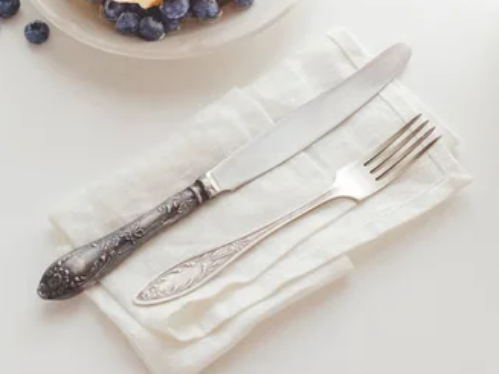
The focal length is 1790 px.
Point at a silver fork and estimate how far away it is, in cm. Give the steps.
Pixel: (341, 188)
Edges: (139, 304), (438, 133)
Apparent size = sqrt((438 - 139)^2 + (304 - 133)^2) = 344 px
Actual size: about 17.7 cm
Depth = focal length * actual size / apparent size = 1790 * 17.7 / 344 = 92.1 cm
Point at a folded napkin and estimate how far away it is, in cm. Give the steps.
Pixel: (252, 206)
Edges: (106, 313), (417, 99)
Apparent size = sqrt((417 - 106)^2 + (313 - 99)^2) = 378 px
Actual size: about 19.2 cm
Depth = focal length * actual size / apparent size = 1790 * 19.2 / 378 = 90.9 cm
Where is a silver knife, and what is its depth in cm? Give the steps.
Pixel: (228, 176)
Edges: (41, 295), (408, 57)
Apparent size = sqrt((408 - 41)^2 + (295 - 57)^2) = 437 px
Actual size: about 22.5 cm
Depth = focal length * actual size / apparent size = 1790 * 22.5 / 437 = 92.2 cm
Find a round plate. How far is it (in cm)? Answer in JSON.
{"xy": [193, 32], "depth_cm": 96.8}
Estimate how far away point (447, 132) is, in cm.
94.0
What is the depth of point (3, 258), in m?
0.90
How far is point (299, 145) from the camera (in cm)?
93.2
